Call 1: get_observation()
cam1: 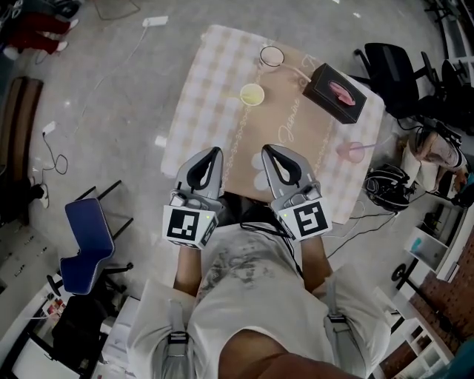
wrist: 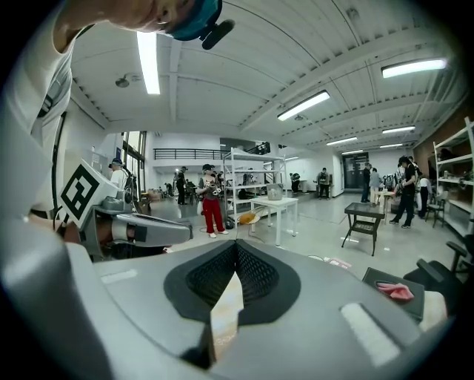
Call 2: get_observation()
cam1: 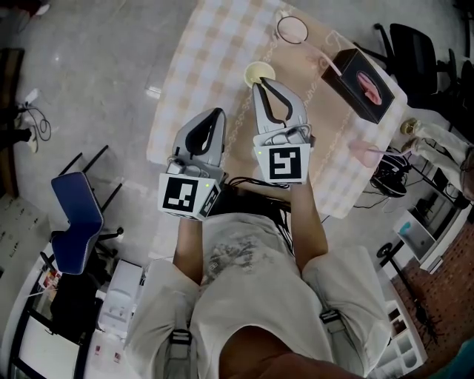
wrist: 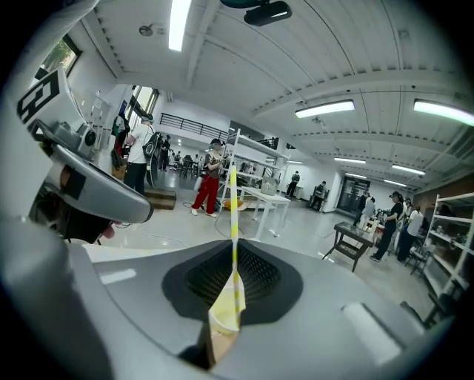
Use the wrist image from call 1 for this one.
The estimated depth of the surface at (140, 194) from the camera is 4.99 m.
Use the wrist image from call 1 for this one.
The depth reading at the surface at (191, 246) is 1.92 m.
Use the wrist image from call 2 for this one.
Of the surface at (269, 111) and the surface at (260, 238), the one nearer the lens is the surface at (260, 238).
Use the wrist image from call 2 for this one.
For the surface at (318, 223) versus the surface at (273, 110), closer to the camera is the surface at (273, 110).
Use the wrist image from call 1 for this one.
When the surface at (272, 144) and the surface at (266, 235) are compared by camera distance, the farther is the surface at (272, 144).
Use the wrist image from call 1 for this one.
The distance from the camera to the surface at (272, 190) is 2.11 m.
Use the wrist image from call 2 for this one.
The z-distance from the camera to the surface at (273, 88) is 1.81 m.
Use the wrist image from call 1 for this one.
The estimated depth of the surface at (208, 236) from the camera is 2.31 m.
